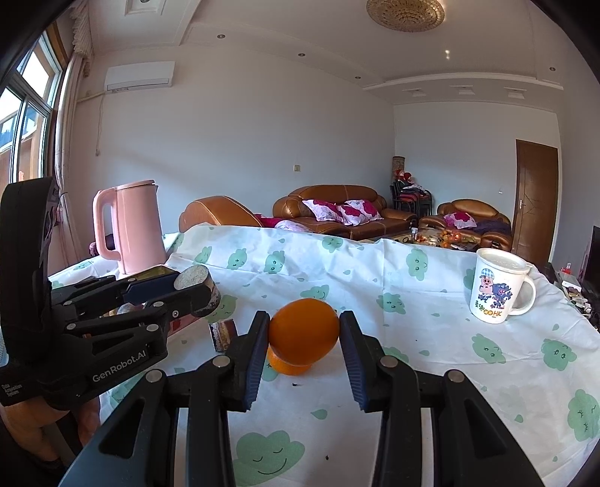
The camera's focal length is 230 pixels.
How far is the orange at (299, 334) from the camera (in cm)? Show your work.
True size ≈ 3.2 cm
Edge pixels: (280, 309), (319, 359)
Apparent size = √((319 − 280)² + (359 − 309)²) = 63 px
Distance from the camera = focal length × true size / apparent size = 230 × 3.2 / 63 = 11.7 cm
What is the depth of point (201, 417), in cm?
4.5
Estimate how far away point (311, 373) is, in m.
0.21
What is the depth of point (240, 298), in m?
0.35
